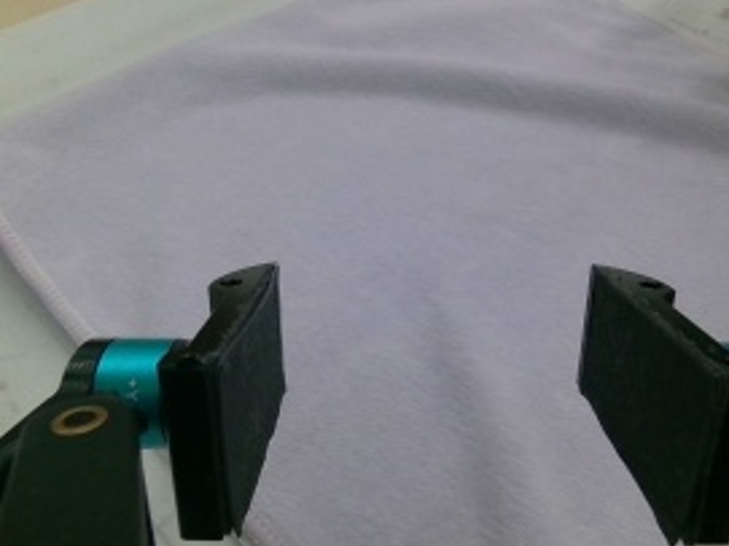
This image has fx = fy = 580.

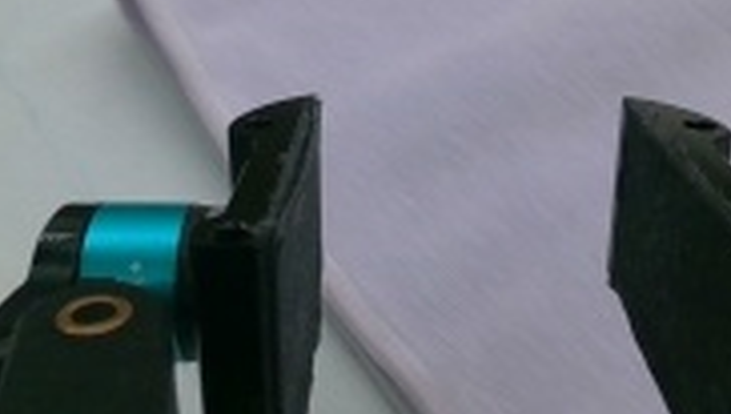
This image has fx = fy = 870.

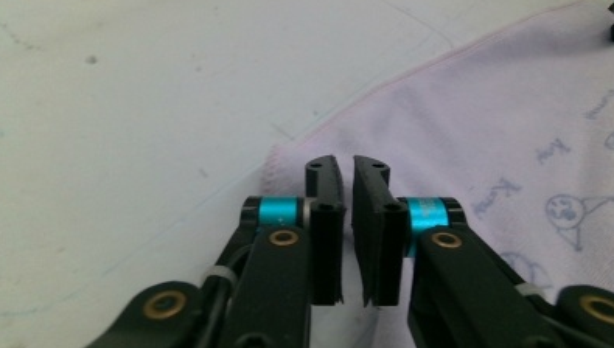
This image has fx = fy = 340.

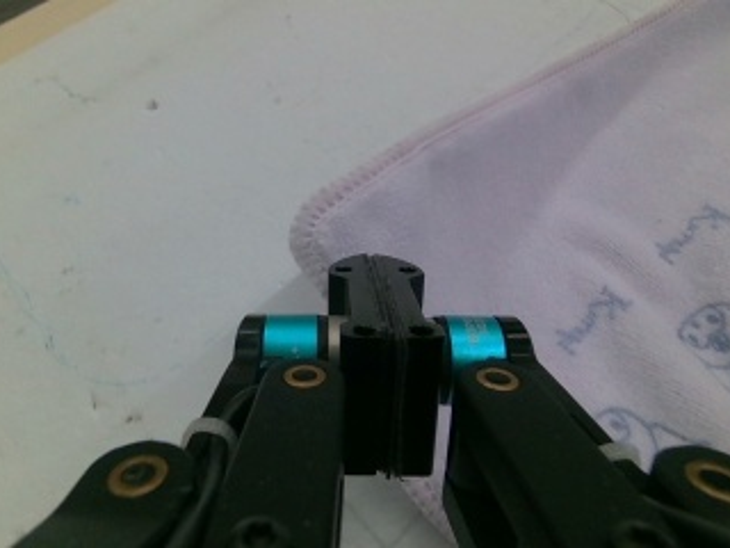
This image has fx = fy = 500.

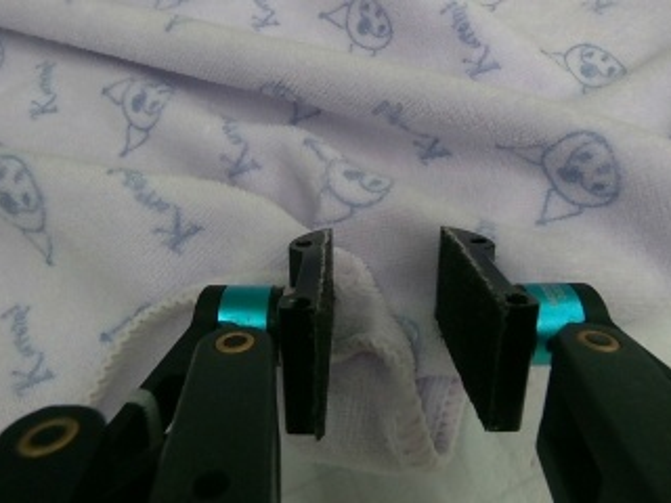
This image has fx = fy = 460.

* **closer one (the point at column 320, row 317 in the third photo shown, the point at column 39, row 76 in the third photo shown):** point at column 320, row 317 in the third photo shown
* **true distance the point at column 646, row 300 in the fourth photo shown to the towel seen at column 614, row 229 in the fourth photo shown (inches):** 1.1
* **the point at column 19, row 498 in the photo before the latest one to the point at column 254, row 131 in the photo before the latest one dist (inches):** 6.1
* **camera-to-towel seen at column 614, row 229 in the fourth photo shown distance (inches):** 6.9
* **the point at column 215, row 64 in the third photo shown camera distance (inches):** 7.5
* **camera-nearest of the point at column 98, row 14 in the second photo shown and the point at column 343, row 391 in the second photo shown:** point at column 343, row 391 in the second photo shown
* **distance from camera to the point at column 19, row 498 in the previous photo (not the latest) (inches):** 5.2
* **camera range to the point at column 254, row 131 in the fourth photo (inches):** 8.1
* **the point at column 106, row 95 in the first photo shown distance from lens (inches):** 11.7
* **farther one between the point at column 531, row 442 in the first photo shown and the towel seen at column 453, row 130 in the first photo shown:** towel seen at column 453, row 130 in the first photo shown
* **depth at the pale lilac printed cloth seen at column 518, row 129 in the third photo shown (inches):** 7.1
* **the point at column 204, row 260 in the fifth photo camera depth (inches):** 4.3
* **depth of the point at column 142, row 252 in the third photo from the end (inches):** 5.0
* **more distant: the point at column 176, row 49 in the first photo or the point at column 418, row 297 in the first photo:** point at column 176, row 49 in the first photo
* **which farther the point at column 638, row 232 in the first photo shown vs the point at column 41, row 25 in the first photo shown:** point at column 41, row 25 in the first photo shown
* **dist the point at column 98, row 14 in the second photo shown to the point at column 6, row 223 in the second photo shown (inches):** 2.9
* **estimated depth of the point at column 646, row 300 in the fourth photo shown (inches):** 6.3
